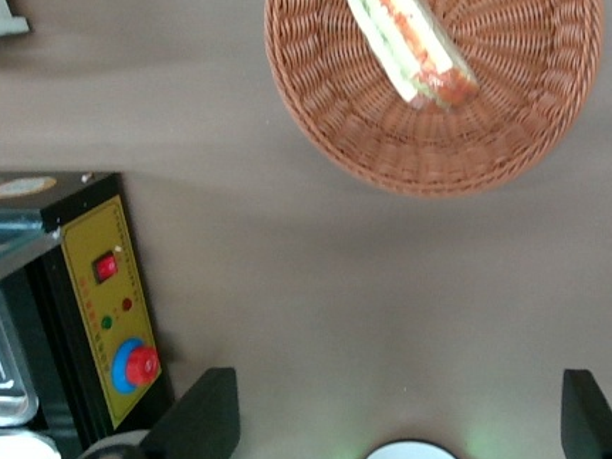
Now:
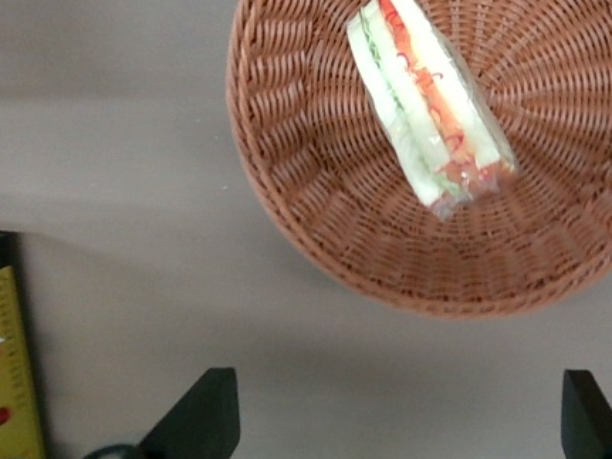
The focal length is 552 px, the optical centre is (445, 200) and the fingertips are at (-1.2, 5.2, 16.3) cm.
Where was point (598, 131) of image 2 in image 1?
[535, 49]
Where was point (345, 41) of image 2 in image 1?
[345, 2]
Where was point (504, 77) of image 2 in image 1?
[461, 16]
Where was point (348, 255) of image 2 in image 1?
[363, 157]
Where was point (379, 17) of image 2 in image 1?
out of view
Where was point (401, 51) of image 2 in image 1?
[383, 2]
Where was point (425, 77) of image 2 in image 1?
[400, 18]
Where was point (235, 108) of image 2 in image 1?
[272, 56]
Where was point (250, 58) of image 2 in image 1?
[280, 20]
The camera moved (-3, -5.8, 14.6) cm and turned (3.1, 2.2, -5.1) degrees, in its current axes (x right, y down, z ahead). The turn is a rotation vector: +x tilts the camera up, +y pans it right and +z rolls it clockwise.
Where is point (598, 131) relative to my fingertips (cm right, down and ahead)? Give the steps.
In image 1: (535, 49)
Lens distortion: small
With the camera's turn undone = (535, 49) rotated by (-3.1, -2.2, 5.1) degrees = (524, 89)
Shift in x = 524 - 598 = -74 px
Pixels from centre = 524 - 445 = 79 px
Depth = (focal length · move right - pixels from centre · move ahead) / shift = (552 · (-3) - 79 · 14.6) / (-74) = (-1656 - 1153.4) / (-74) = -2809.4 / (-74) = 38.0 cm
Right of the camera = (x - centre x) · depth / focal length = (598 - 445) · 38.0 / 552 = 10.5 cm
Down from the camera = (y - centre y) · depth / focal length = (131 - 200) · 38.0 / 552 = -4.8 cm
From the fingertips = (right, down, depth) - fingertips = (10.5, -4.8, 38.0) - (-1.2, 5.2, 16.3) = (11.7, -10.0, 21.7) cm
If I closed now, would that point be between the fingertips? no
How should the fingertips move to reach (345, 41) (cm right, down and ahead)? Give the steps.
In image 1: (345, 2)
Lens distortion: small, but the parallax is too slight for a reliable depth
Estimated depth ≈ 36.8 cm
Right of the camera = (x - centre x) · depth / focal length = (345 - 445) · 36.8 / 552 = -6.7 cm
Down from the camera = (y - centre y) · depth / focal length = (41 - 200) · 36.8 / 552 = -10.6 cm
From the fingertips = (right, down, depth) - fingertips = (-6.7, -10.6, 36.8) - (-1.2, 5.2, 16.3) = (-5.5, -15.8, 20.5) cm
If I closed now, would that point be between the fingertips? no
